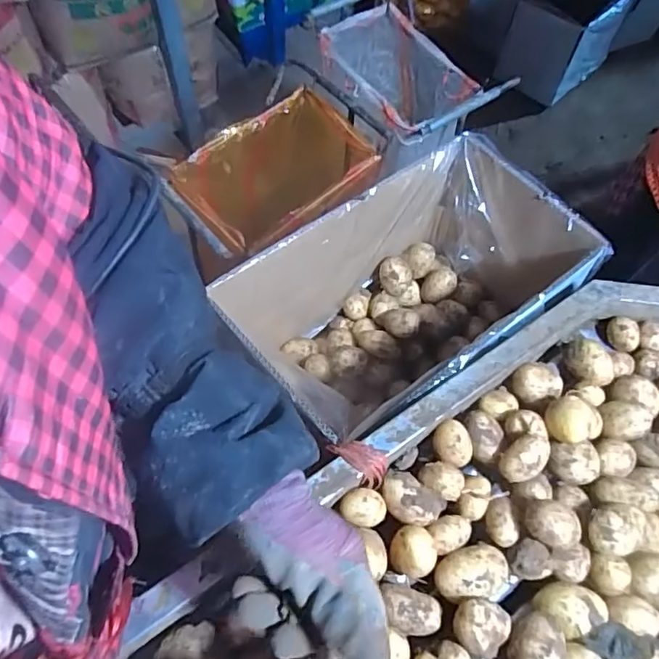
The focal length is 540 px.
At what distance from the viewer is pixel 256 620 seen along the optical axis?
332 millimetres

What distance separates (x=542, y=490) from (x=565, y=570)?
6.9 cm

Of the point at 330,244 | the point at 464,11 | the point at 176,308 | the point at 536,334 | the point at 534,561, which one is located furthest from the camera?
the point at 464,11

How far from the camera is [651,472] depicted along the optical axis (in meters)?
0.530

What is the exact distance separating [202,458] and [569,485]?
0.375 meters

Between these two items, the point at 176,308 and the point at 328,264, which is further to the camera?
the point at 328,264

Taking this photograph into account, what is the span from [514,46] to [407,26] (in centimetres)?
90.9

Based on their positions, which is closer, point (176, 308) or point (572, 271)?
point (176, 308)

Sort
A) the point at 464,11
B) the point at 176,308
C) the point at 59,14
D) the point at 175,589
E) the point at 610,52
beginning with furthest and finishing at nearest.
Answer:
the point at 610,52, the point at 464,11, the point at 59,14, the point at 175,589, the point at 176,308

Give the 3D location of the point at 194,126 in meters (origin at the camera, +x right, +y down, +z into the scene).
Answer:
(-0.411, -0.620, 1.659)

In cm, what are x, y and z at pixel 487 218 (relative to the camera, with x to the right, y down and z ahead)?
(22.1, -15.5, 76.0)

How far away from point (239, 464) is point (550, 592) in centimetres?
32.4

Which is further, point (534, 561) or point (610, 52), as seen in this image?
point (610, 52)

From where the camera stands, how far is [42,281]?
8.33 inches

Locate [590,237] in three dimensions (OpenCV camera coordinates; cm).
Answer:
(31.8, -11.2, 66.1)

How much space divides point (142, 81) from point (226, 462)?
1426 mm

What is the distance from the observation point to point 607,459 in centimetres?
53.4

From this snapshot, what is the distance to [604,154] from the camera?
1811 mm

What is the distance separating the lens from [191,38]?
1448 mm

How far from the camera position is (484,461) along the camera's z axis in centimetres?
52.7

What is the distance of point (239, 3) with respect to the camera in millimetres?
1725

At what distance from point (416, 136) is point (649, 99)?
148.2cm

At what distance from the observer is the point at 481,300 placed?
33.97 inches
